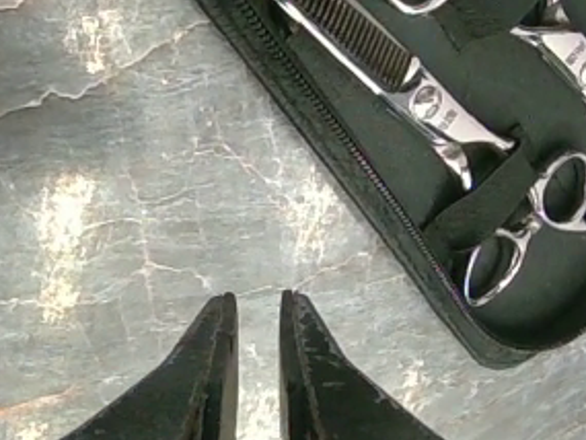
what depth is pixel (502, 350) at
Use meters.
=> I'd estimate 0.254 meters.
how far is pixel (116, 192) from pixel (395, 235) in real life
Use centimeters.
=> About 7.5 centimeters.
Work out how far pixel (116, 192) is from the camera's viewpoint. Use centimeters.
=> I'd estimate 17.6 centimeters.
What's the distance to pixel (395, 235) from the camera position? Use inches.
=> 8.4 inches, roughly.
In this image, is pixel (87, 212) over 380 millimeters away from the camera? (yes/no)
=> no
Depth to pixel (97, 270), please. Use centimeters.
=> Pixel (97, 270) sits about 18.3 centimeters away.
